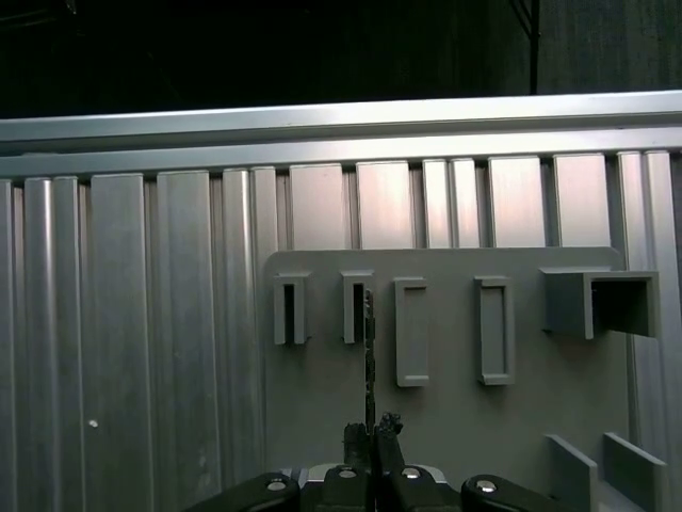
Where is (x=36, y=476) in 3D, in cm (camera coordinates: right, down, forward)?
(-17.6, 12.4, 24.3)

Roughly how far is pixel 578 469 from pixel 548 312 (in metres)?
0.08

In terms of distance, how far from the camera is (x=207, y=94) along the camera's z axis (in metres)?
1.05

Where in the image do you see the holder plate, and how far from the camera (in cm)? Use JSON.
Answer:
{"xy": [448, 427], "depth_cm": 23.8}

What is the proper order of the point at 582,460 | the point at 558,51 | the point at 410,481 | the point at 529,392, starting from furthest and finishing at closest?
1. the point at 558,51
2. the point at 529,392
3. the point at 582,460
4. the point at 410,481

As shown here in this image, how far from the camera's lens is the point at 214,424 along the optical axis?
0.798 feet

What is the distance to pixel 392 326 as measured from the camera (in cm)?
23.8

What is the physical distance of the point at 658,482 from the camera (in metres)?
0.20

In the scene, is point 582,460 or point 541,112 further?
point 541,112

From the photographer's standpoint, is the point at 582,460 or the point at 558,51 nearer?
the point at 582,460

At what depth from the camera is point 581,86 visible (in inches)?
42.86

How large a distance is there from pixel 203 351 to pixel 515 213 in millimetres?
199

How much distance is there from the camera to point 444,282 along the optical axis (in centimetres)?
23.9

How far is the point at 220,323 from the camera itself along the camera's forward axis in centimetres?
24.5

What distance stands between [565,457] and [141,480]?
0.24 metres

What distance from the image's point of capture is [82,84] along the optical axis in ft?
3.47

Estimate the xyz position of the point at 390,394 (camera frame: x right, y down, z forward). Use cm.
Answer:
(2.9, 7.5, 23.8)

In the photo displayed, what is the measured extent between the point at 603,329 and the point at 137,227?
0.28m
